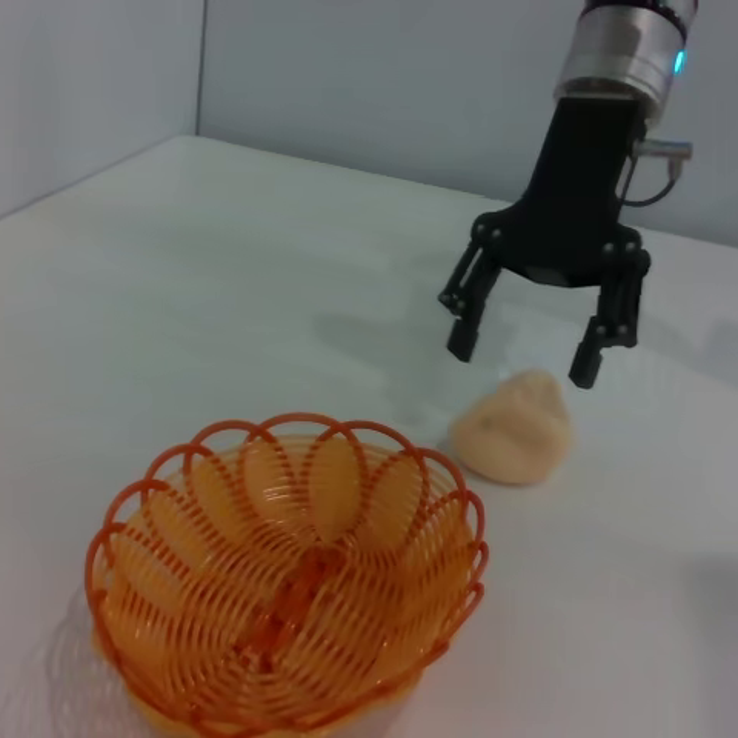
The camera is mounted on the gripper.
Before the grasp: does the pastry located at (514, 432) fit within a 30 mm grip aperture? No
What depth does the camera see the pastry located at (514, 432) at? About 18.7 in
